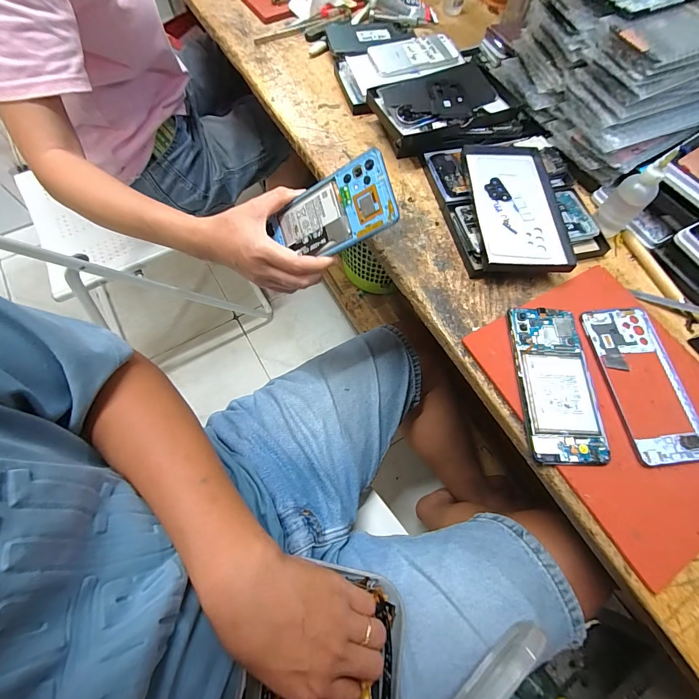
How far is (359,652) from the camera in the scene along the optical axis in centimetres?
28.1

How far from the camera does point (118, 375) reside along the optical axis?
1.030ft

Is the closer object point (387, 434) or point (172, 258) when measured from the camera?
point (387, 434)

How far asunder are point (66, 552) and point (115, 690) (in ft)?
0.262

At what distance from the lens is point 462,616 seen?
34.6 centimetres

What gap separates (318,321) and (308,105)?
2.256ft

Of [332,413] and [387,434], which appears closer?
[332,413]

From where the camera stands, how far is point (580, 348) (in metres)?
0.352

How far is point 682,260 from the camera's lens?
39.1 centimetres

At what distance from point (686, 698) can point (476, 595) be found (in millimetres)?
247

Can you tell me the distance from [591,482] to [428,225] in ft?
1.033

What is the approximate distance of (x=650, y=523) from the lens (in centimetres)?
29.6

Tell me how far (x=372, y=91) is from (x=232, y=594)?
0.559m

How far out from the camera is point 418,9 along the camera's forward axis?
1.901 ft

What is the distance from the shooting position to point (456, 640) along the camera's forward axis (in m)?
0.335

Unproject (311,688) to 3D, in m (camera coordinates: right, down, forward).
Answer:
(-0.026, 0.239, 0.253)

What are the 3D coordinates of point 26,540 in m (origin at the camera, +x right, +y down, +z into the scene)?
(-0.176, 0.104, 0.197)

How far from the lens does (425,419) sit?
0.658 metres

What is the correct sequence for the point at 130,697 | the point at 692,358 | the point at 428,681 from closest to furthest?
1. the point at 130,697
2. the point at 428,681
3. the point at 692,358

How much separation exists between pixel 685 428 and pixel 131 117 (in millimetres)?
821

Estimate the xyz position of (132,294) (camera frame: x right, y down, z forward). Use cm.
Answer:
(-65.9, -16.9, 109.2)

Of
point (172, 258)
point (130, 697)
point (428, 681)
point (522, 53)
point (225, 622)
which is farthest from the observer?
point (172, 258)

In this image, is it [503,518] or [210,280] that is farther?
[210,280]
